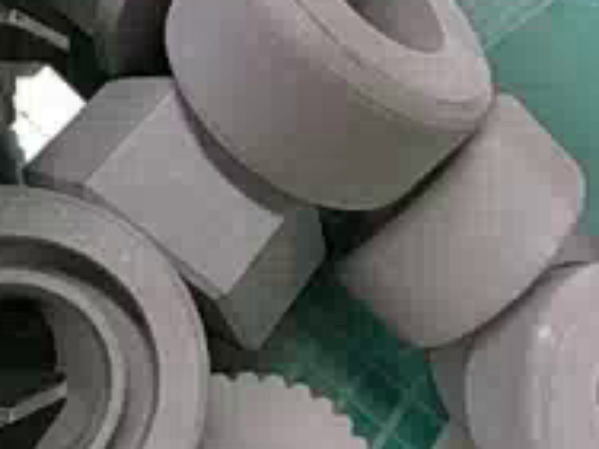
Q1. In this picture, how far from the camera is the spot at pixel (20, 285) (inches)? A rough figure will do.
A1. The spot at pixel (20, 285) sits about 7 inches away.

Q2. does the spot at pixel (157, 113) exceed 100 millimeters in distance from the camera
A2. yes

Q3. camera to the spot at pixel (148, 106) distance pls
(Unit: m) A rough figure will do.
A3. 0.21 meters or so.

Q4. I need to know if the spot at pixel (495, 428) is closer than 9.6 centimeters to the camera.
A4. no

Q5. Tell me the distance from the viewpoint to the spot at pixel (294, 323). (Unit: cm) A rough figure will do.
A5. Close to 30 centimeters.

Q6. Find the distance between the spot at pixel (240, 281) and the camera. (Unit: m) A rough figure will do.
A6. 0.20 meters.

